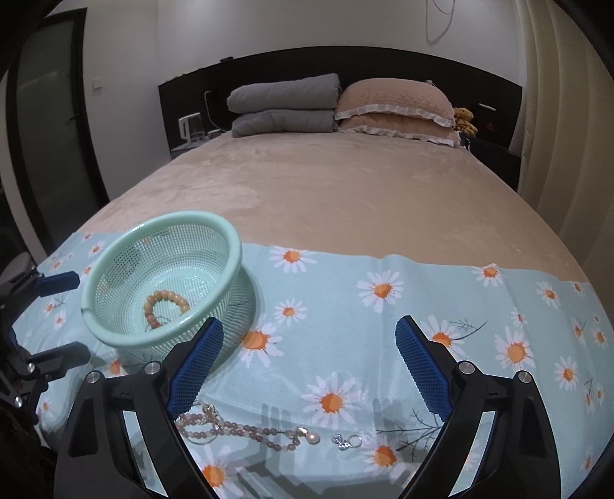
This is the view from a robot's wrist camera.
The depth of point (484, 122) exceeds that of point (335, 184) by 54.3 cm.
Relative to the camera, point (143, 107) sits at a depth of 139.6 cm.
Looking through the camera, point (344, 278) is about 29.8 cm away.
